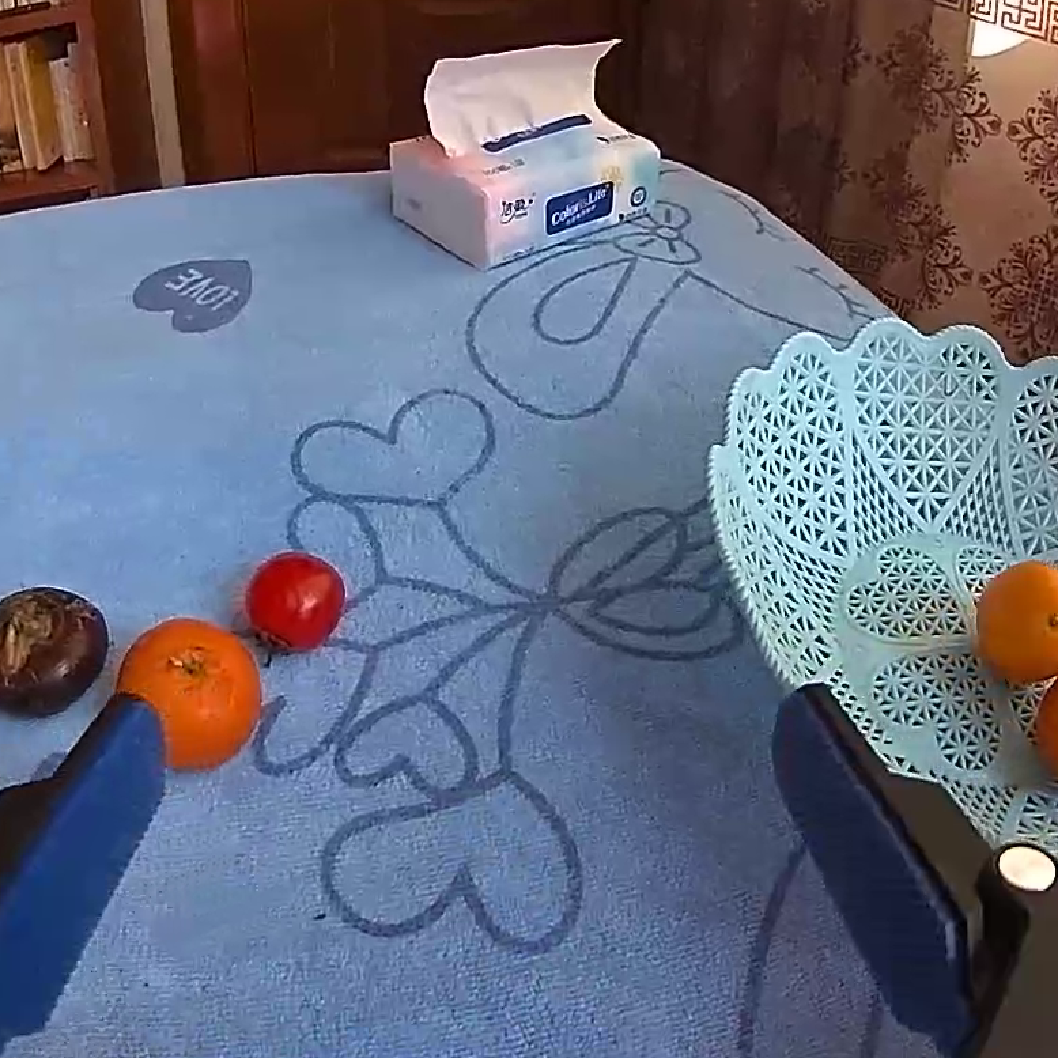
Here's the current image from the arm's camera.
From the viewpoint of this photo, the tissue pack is 403 millimetres away.
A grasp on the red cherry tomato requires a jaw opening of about 27 millimetres.
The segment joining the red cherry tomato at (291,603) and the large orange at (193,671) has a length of 39 millimetres.
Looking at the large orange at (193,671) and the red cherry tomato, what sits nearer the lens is the large orange.
